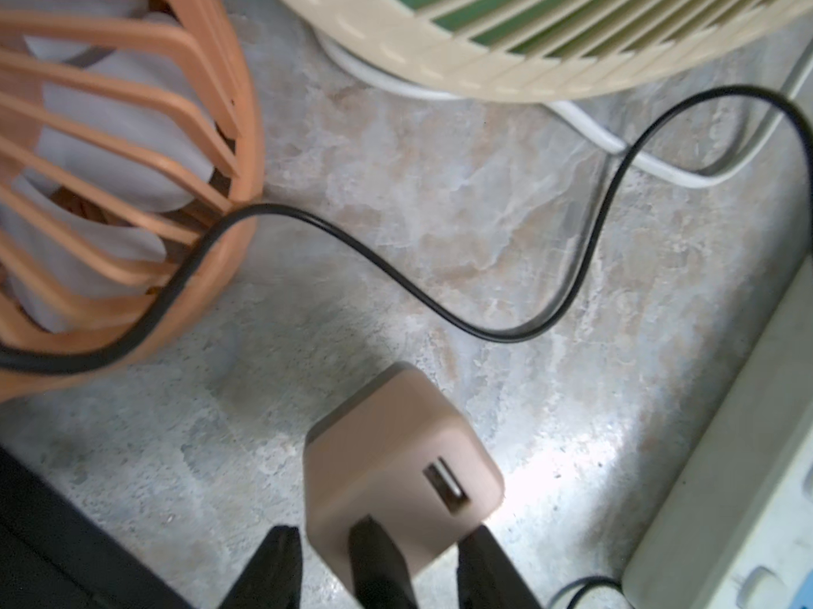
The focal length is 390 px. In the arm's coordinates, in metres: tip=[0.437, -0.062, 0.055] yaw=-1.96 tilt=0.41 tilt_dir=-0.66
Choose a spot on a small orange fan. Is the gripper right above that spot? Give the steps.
Small orange fan: pixel (11, 182)
Spot straight below the gripper: (380, 541)
Offset right in the picture ≈ -0.072 m
Offset up in the picture ≈ 0.078 m
Picture right, in the arm's axes = (cos(yaw), sin(yaw)) = (cos(-1.96), sin(-1.96)) = (-0.379, -0.925)
Picture up, in the arm's axes = (-sin(yaw), cos(yaw)) = (0.925, -0.379)
Move = offset right × picture right + offset up × picture up = -0.072 × (-0.379, -0.925) + 0.078 × (0.925, -0.379) = (0.099, 0.037) m
Goal = tip + move = (0.437, -0.062) + (0.099, 0.037) = (0.536, -0.025) m
Length of the move = √(0.099² + 0.037²) = 0.106 m
Lined up (within 0.02 m)? 0.106 ≥ 0.02, so no
